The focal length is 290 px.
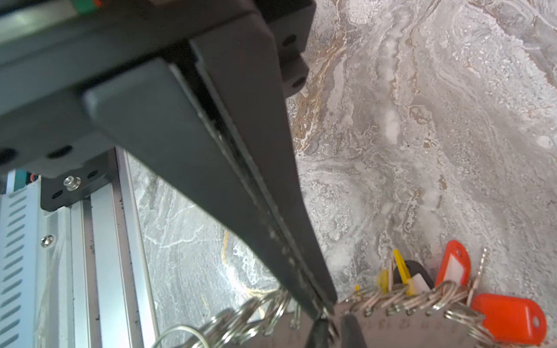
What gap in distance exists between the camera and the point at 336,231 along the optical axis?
21.6 centimetres

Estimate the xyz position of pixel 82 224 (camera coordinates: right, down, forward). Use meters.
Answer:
(-0.171, 0.042, 0.305)

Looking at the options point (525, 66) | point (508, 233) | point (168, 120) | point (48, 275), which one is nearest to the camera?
point (168, 120)

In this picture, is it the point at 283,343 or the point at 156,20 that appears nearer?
the point at 156,20

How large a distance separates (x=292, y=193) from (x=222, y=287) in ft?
0.552

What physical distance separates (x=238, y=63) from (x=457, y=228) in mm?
182

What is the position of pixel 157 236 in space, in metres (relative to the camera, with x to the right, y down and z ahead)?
(-0.097, 0.048, 0.271)

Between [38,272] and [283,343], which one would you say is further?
[38,272]

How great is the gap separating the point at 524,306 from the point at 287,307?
12.9 cm

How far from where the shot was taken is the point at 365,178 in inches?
8.89

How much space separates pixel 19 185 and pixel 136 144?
36.3cm

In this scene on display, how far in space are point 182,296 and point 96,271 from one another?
8.7 cm

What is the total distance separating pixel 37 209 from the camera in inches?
13.00

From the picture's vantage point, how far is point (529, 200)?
174 millimetres

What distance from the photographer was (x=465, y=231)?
18.2 cm

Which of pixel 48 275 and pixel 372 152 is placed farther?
pixel 48 275

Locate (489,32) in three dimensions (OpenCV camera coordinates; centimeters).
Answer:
(20.1, -12.7, 24.5)

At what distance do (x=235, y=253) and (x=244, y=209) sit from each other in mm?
166

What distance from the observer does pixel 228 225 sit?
3.13 inches

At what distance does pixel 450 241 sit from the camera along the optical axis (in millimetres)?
176

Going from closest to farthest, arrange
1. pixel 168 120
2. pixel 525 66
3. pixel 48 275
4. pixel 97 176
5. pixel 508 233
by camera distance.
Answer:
pixel 168 120, pixel 508 233, pixel 525 66, pixel 48 275, pixel 97 176

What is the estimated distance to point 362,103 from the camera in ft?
0.850

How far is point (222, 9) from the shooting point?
0.076 metres
